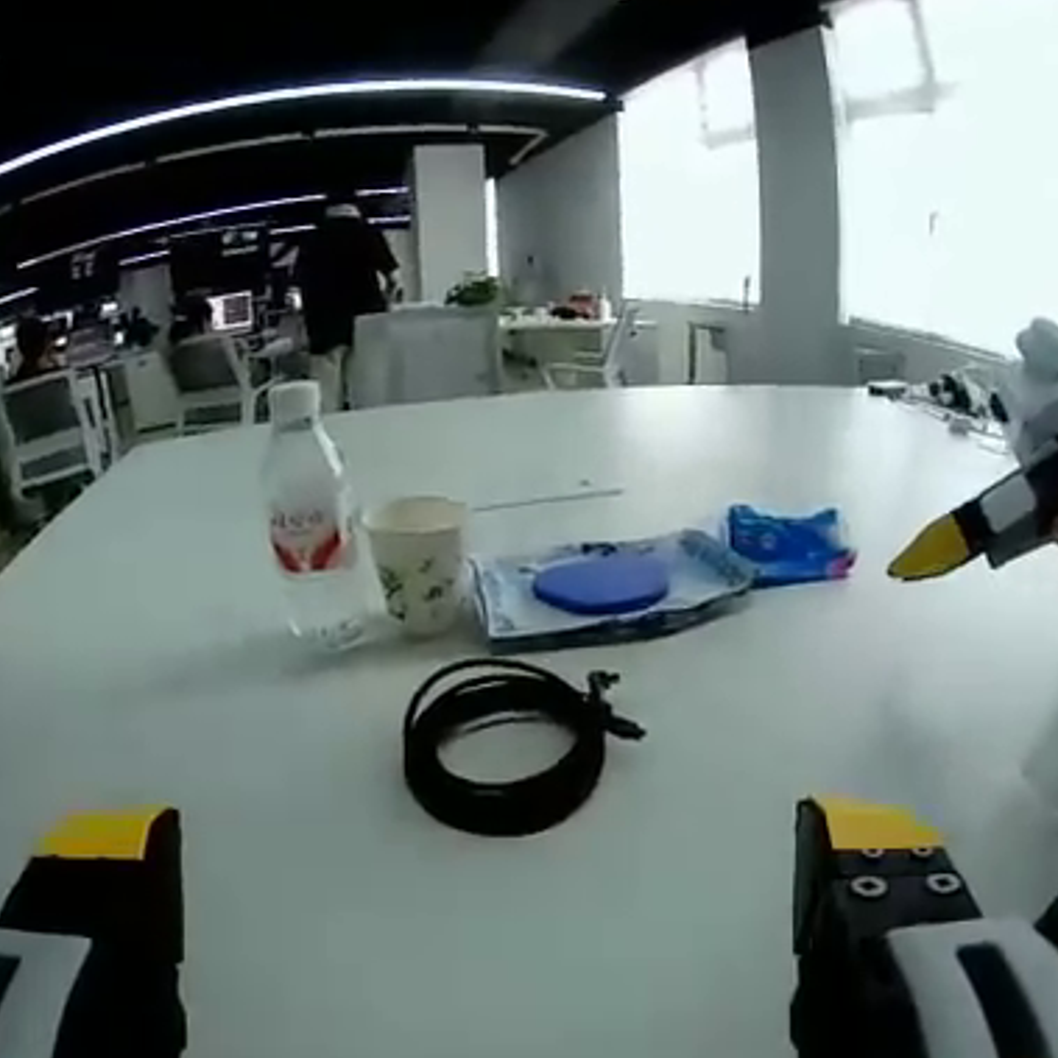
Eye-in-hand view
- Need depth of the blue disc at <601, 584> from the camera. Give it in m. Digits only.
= 0.433
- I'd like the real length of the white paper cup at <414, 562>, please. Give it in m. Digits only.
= 0.096
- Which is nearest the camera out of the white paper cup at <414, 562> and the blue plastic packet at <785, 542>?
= white paper cup
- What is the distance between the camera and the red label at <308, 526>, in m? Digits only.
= 0.345
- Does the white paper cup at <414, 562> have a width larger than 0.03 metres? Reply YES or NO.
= YES
